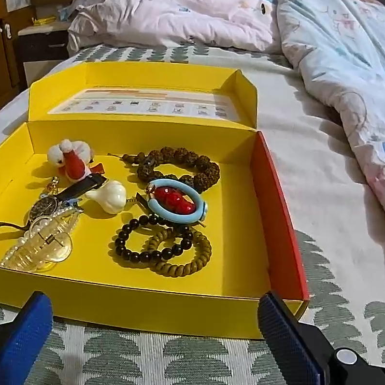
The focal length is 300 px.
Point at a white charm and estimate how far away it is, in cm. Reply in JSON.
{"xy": [109, 194], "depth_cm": 28.8}
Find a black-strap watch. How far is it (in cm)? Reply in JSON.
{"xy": [43, 207], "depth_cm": 30.2}
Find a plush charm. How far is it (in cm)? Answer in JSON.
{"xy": [72, 161], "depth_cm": 32.9}
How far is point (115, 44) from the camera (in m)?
0.852
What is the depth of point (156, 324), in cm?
20.7
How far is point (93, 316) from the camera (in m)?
0.214
